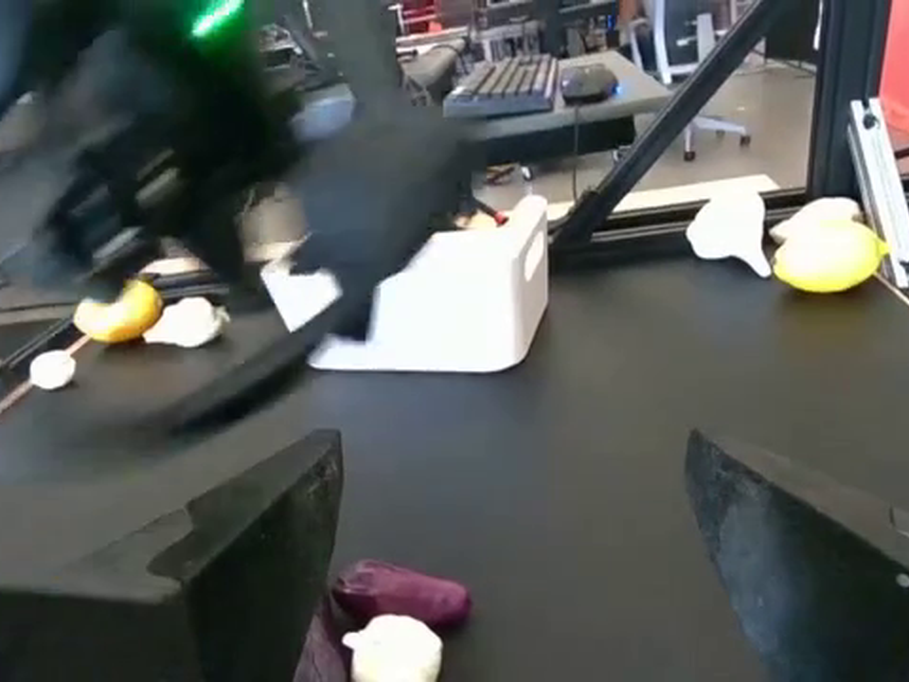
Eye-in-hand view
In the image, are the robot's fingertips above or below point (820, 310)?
below
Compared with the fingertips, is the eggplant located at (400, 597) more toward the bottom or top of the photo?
bottom
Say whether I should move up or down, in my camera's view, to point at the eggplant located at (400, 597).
down
